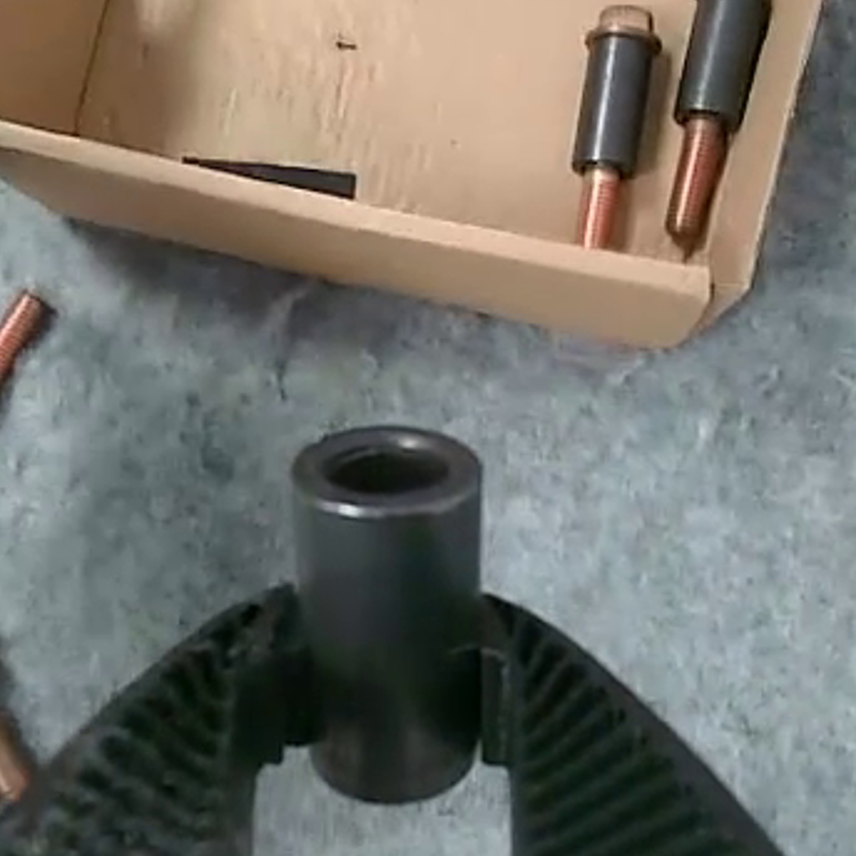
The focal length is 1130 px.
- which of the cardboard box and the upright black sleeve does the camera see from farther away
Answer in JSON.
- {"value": "cardboard box"}
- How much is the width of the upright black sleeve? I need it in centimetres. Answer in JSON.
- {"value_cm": 2.0}
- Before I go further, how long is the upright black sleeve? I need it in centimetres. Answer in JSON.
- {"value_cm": 4.4}
